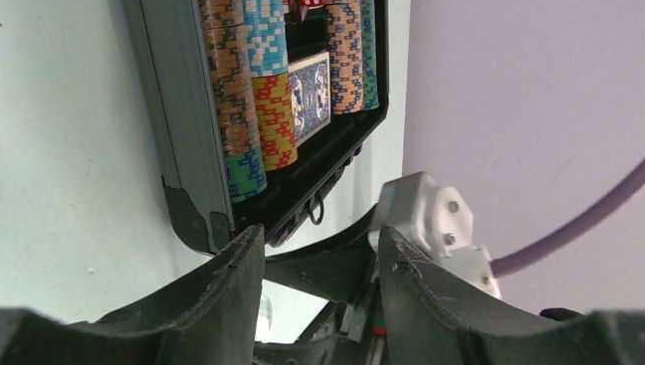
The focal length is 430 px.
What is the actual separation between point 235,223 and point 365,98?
0.25 meters

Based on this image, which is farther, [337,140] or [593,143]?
[593,143]

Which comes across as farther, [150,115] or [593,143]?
[593,143]

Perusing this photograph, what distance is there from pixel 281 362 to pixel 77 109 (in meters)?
0.16

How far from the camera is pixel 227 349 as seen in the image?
0.09 metres

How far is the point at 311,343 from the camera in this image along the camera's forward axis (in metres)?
0.23

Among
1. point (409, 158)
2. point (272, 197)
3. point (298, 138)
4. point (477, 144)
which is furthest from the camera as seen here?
point (409, 158)

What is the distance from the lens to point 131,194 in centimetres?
22.7

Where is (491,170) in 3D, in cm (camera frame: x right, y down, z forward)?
(32.0, -2.3, 80.9)

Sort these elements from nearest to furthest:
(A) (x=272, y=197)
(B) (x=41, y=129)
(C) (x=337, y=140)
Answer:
(B) (x=41, y=129) < (A) (x=272, y=197) < (C) (x=337, y=140)

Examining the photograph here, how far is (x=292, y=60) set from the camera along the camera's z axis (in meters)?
0.33

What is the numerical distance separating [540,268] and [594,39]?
0.42m

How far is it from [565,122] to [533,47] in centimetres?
14.3

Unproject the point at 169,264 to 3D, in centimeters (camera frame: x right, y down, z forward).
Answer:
(-9.3, 5.0, 26.0)

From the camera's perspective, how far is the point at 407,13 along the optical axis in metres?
0.77

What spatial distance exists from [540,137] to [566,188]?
10.3 centimetres

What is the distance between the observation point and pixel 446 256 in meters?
0.18

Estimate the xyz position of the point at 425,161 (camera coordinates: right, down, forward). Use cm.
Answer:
(20.6, -4.2, 85.5)

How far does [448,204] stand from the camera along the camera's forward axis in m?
0.20

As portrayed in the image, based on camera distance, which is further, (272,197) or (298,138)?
(298,138)

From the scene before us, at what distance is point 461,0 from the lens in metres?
0.76

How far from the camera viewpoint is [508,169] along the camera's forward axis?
796 mm

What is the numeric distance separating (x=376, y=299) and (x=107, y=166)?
15.5 cm
